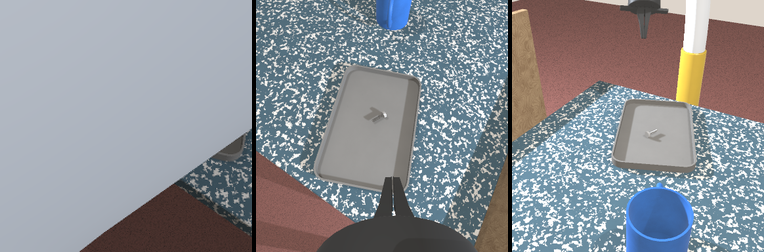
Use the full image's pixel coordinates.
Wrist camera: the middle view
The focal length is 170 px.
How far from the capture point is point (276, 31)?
0.427 m

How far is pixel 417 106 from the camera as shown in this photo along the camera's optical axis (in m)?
0.352

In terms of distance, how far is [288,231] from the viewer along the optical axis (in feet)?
3.572

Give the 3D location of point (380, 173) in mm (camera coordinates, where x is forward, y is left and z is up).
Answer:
(314, 1, -87)

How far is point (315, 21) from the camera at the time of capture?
444 mm

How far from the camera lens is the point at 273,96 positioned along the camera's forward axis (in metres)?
0.364

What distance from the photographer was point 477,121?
36.2cm

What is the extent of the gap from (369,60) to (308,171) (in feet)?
0.906

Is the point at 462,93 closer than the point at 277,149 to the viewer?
No

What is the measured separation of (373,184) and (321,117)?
6.57 inches

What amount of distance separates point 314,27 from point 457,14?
387 millimetres

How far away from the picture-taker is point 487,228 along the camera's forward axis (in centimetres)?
64.6

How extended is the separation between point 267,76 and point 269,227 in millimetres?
1126

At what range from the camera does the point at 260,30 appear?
42.6 centimetres

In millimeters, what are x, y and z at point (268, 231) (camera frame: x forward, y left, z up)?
(1086, 702, -660)

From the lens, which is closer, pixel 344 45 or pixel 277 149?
pixel 277 149

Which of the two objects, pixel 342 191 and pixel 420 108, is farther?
pixel 420 108
